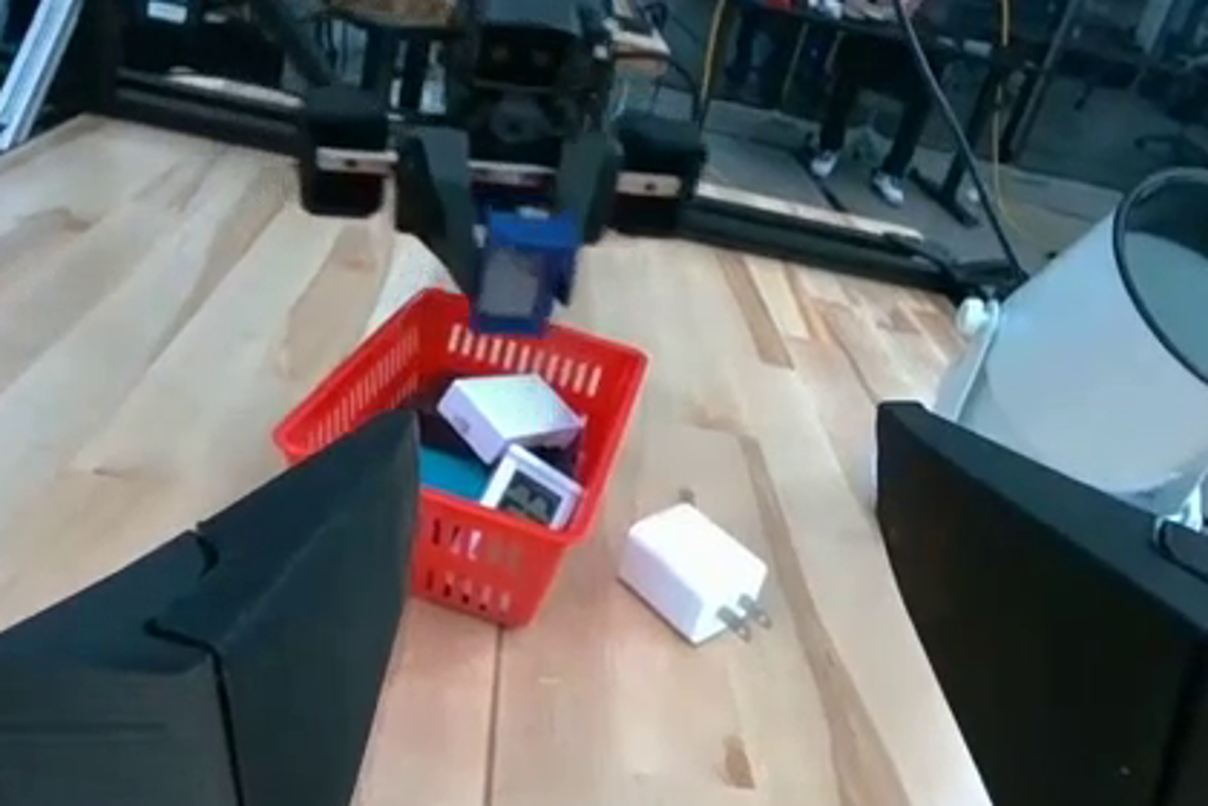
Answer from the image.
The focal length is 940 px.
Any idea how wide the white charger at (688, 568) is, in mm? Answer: Looks like 58 millimetres.
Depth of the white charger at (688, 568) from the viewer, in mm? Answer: Somewhere near 354 millimetres.
